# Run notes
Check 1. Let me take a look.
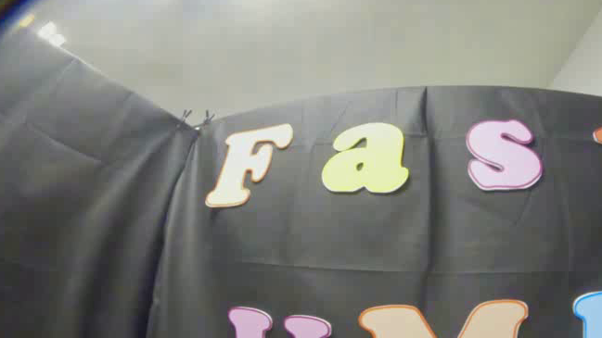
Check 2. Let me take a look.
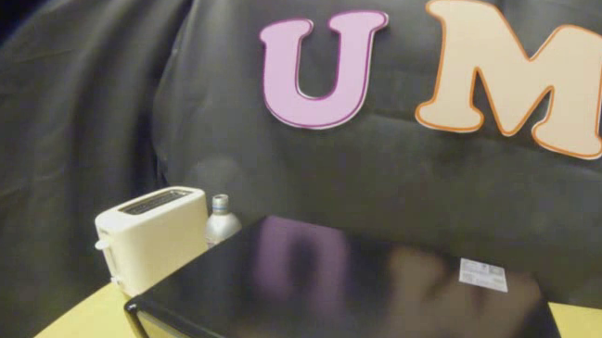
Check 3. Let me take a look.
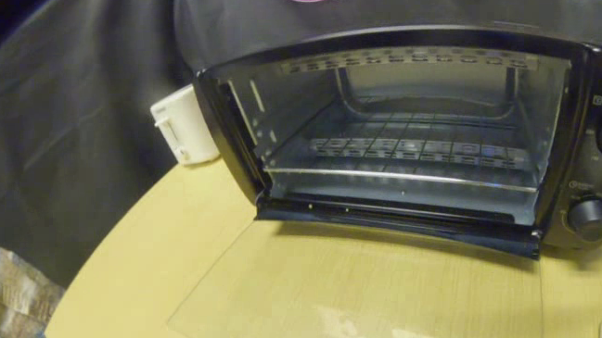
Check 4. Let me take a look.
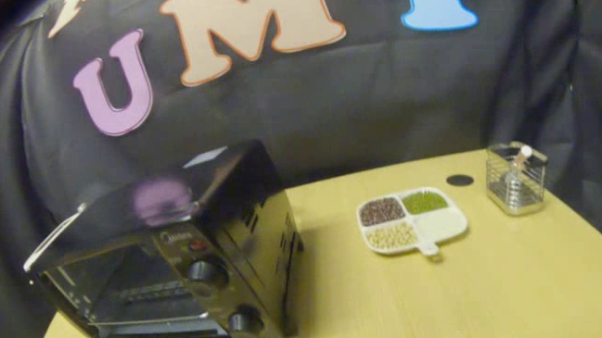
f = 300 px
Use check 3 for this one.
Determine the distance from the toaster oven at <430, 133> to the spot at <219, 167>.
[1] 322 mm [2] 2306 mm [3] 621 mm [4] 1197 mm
1
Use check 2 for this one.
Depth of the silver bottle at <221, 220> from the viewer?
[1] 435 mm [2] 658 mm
1
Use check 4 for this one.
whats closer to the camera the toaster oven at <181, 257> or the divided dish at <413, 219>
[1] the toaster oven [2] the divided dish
1
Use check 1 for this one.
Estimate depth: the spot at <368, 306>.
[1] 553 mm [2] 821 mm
1
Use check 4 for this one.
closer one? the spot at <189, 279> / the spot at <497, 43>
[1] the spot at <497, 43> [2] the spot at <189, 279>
2
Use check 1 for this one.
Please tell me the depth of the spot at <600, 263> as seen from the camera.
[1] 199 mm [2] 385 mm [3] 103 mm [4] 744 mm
2
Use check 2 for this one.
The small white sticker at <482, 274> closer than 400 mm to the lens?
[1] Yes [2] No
1
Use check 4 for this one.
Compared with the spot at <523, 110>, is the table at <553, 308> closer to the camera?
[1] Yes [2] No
1
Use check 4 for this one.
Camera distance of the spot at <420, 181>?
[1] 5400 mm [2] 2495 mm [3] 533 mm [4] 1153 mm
3
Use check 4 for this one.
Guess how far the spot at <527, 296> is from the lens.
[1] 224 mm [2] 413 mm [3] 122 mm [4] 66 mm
1
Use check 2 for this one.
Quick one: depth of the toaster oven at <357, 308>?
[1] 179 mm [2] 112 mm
1
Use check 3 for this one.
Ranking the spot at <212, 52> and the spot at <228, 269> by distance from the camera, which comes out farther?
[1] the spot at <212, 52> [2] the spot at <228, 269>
1
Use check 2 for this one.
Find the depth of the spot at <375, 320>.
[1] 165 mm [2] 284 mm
1
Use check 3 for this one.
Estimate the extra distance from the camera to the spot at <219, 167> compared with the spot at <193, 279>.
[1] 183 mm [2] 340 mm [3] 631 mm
1
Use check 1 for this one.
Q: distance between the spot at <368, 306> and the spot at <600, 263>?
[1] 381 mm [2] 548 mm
2
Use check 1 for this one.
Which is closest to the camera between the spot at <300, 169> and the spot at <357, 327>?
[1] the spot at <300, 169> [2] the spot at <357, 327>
2
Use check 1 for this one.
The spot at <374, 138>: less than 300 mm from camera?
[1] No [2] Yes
1
